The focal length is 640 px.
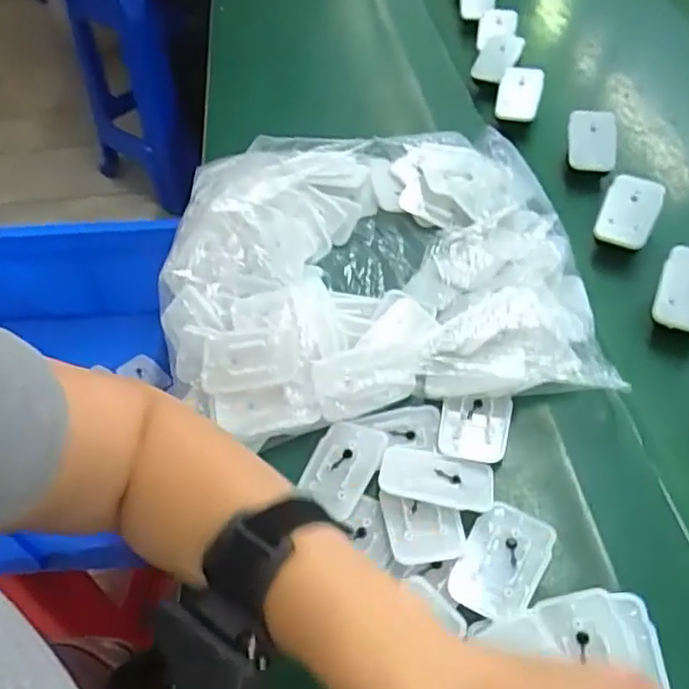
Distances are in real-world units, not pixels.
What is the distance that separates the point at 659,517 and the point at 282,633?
0.943 ft

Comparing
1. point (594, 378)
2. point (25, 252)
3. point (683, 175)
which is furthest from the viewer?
point (25, 252)

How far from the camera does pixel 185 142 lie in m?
1.45

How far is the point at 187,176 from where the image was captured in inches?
60.22

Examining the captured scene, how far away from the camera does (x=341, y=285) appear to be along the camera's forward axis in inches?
20.72

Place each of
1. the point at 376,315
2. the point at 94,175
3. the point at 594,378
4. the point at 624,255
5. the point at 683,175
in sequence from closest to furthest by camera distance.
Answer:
the point at 594,378, the point at 376,315, the point at 624,255, the point at 683,175, the point at 94,175

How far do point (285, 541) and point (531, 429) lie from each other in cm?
22.2

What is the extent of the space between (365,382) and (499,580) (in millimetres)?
148

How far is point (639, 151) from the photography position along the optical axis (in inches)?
24.33

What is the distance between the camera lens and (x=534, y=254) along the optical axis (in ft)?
1.59

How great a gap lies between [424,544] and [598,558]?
0.320 ft

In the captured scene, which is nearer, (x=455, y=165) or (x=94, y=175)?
(x=455, y=165)

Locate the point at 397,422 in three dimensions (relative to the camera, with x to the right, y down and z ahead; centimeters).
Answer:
(3.6, 5.3, 43.1)

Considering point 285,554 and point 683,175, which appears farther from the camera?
point 683,175

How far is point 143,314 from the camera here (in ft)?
2.66

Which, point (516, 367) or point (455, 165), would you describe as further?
point (455, 165)

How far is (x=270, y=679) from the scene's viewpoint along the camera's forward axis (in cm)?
39.1

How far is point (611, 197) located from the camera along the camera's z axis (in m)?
0.52

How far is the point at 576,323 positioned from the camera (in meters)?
0.45

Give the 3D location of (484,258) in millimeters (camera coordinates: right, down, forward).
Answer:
(100, -61, 457)

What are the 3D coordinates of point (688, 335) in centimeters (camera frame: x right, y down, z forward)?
(24.3, -0.6, 44.9)

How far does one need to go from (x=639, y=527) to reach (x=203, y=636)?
30.4cm

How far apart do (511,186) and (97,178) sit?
1.50m
